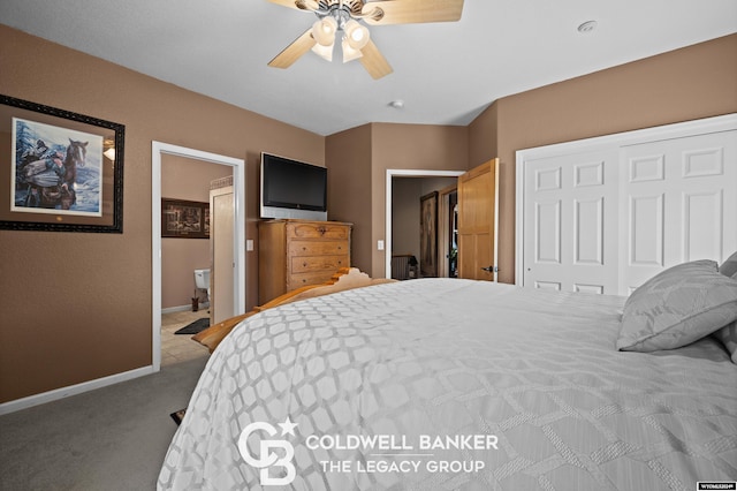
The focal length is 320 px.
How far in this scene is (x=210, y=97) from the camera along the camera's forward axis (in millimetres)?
3244

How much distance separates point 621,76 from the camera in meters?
2.65

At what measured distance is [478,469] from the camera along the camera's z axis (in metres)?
0.56

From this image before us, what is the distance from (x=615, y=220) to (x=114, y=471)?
377cm

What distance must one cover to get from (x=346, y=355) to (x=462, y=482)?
356 millimetres

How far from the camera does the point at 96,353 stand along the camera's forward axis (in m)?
2.55

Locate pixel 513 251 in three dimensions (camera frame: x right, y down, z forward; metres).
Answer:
(1.46, 0.06, 3.23)

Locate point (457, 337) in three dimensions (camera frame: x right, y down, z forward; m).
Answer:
(0.25, 0.25, 0.88)

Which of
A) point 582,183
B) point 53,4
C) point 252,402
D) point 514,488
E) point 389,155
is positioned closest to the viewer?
point 514,488

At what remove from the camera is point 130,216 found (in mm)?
2750

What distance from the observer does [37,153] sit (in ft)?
7.53

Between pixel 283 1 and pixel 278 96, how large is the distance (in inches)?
65.5

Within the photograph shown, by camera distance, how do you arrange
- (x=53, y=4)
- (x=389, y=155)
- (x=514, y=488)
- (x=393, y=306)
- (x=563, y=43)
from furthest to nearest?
1. (x=389, y=155)
2. (x=563, y=43)
3. (x=53, y=4)
4. (x=393, y=306)
5. (x=514, y=488)

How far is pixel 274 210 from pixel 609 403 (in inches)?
137

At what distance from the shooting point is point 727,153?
2.30 metres

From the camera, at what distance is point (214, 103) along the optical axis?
129 inches

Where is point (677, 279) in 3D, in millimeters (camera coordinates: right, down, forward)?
(874, 96, 905)

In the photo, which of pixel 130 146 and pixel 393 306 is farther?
pixel 130 146

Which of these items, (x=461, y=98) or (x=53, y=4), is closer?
(x=53, y=4)

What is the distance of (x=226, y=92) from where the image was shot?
313cm

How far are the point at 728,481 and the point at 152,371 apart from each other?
11.5 feet

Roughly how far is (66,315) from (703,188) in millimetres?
4850

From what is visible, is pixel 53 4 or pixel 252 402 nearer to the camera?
pixel 252 402
